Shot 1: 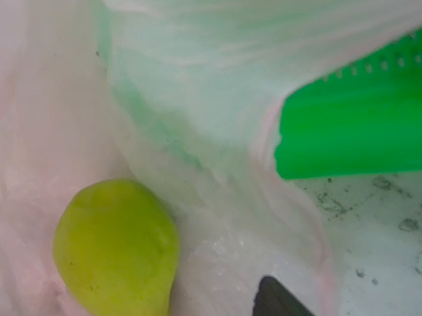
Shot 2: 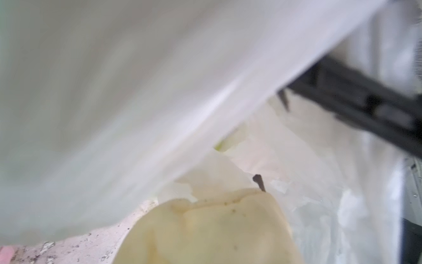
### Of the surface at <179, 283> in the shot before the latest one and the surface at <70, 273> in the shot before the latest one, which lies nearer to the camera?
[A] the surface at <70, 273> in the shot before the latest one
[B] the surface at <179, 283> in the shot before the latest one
[A]

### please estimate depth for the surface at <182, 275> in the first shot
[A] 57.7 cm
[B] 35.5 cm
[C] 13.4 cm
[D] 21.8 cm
[D]

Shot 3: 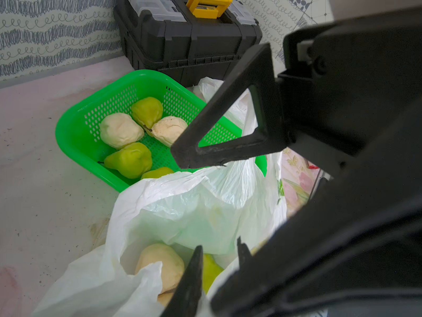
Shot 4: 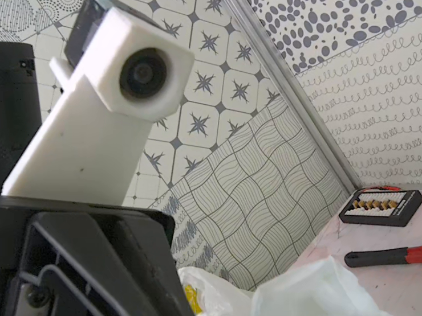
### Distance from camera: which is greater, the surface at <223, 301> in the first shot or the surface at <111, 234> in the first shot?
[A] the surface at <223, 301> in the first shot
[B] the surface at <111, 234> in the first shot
[A]

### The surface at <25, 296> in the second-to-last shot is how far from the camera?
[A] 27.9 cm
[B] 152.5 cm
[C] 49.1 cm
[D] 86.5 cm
[A]

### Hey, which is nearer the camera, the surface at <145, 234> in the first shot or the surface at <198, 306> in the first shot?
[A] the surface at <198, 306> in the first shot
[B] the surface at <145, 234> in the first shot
[B]

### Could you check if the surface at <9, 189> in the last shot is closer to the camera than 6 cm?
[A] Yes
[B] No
[B]

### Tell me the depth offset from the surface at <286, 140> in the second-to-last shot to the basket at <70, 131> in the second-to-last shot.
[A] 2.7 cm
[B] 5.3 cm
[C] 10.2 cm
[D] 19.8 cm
[D]

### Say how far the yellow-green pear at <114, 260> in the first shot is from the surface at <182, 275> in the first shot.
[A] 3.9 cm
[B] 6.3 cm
[B]

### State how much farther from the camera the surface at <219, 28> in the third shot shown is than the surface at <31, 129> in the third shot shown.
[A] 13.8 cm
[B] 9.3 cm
[B]

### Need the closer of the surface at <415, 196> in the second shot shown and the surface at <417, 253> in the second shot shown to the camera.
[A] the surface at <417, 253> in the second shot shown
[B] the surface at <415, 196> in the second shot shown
[A]

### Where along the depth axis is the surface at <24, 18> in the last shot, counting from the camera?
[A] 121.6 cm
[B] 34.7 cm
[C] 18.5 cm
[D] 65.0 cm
[D]

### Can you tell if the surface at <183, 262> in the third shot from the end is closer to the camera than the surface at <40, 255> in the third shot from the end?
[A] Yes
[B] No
[A]

